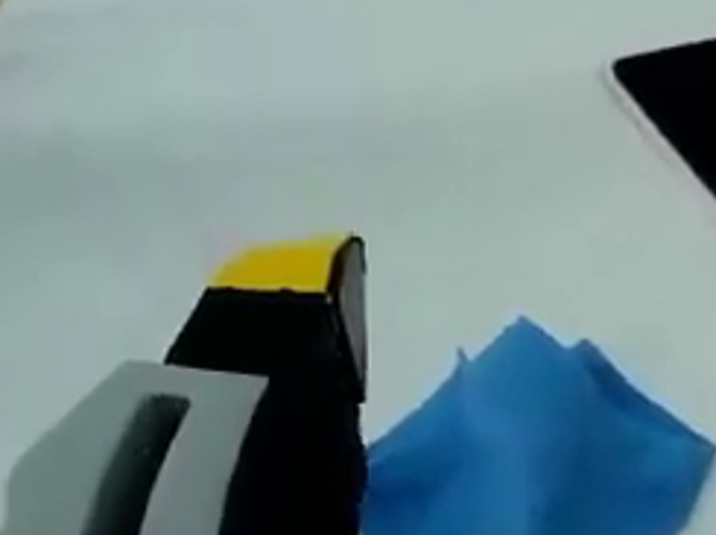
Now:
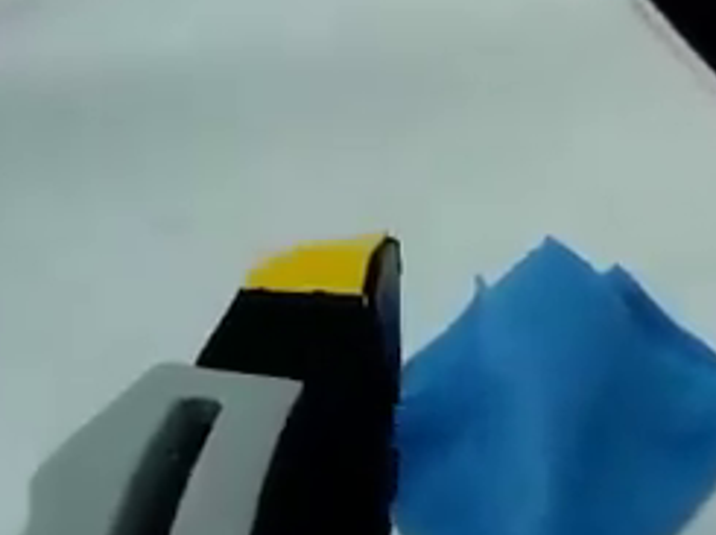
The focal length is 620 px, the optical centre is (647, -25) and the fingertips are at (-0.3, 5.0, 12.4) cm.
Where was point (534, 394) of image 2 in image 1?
[510, 452]
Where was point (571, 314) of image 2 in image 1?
[543, 385]
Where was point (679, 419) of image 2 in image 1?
[640, 478]
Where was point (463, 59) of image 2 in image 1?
[439, 138]
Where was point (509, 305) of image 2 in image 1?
[488, 376]
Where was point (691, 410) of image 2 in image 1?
[650, 471]
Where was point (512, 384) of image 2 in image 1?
[491, 444]
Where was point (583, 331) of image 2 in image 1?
[554, 400]
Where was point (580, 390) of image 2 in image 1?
[552, 449]
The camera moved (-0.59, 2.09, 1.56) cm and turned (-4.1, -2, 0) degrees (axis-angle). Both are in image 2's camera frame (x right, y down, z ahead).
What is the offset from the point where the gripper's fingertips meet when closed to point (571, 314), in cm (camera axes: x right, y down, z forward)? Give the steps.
In image 1: (543, 385)
Lens distortion: too large to triangulate
Estimated depth ≈ 15.9 cm
Right of the camera ≈ -2.2 cm
Down from the camera ≈ 9.8 cm
Offset = (right, down, depth) - fingertips = (-2.2, 9.8, 15.9) - (-0.3, 5.0, 12.4) = (-1.9, 4.8, 3.5) cm
Between the fingers? no
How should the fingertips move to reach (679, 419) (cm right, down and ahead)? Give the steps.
In image 1: (640, 478)
Lens distortion: too large to triangulate
Estimated depth ≈ 14.3 cm
Right of the camera ≈ 0.9 cm
Down from the camera ≈ 12.6 cm
Offset = (right, down, depth) - fingertips = (0.9, 12.6, 14.3) - (-0.3, 5.0, 12.4) = (1.2, 7.6, 1.9) cm
Between the fingers? no
